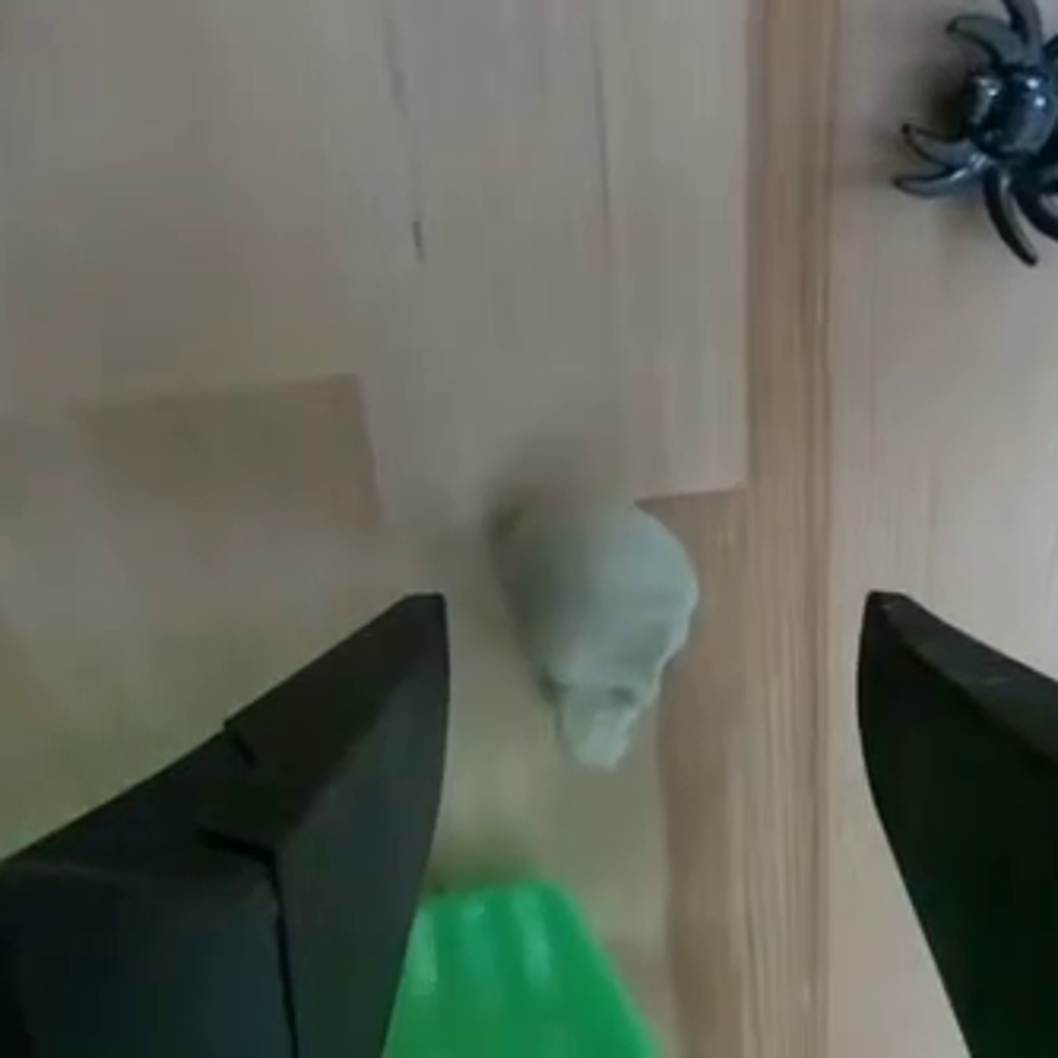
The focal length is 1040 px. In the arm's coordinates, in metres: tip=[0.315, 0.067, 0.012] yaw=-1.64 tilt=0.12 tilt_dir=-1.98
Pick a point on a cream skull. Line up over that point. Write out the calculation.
Cream skull: at (600, 616)
Spot straight below the gripper: (658, 604)
Error right in the image: about -0.007 m
Error up in the image: about 0.000 m
Image right, in the arm's axes = (cos(yaw), sin(yaw)) = (cos(-1.64), sin(-1.64)) = (-0.069, -0.998)
Image up, in the arm's axes = (-sin(yaw), cos(yaw)) = (0.998, -0.069)
Move = error right * image right + error up * image up = -0.007 * (-0.069, -0.998) + 0.000 * (0.998, -0.069) = (0.000, 0.007) m
Target = tip + move = (0.315, 0.067) + (0.000, 0.007) = (0.315, 0.074) m
Length of the move = sqrt(0.000^2 + 0.007^2) = 0.007 m
Lined up already (within 0.02 m)? 0.007 < 0.02, so yes
